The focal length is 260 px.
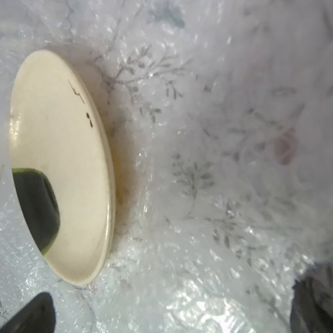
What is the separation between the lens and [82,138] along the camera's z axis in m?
0.174

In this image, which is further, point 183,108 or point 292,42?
point 183,108

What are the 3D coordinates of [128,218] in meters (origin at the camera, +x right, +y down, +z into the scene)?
(-0.023, 0.030, 0.163)

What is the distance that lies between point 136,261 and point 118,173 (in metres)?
0.053

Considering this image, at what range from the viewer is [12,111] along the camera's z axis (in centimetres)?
23.7

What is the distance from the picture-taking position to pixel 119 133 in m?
0.157

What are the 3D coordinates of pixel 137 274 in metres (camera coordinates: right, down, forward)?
(-0.018, 0.063, 0.166)

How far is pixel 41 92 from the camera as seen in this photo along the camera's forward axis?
0.198 metres

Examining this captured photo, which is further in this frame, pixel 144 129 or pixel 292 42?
pixel 144 129

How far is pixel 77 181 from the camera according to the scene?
0.624ft

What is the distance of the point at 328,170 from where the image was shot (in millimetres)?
84

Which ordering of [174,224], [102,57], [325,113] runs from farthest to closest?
[102,57] > [174,224] > [325,113]

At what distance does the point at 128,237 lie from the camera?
166 mm

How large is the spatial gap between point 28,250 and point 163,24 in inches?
11.33

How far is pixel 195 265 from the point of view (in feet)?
0.428

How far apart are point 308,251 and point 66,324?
25.0 cm

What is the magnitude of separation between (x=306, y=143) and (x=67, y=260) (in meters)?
0.193
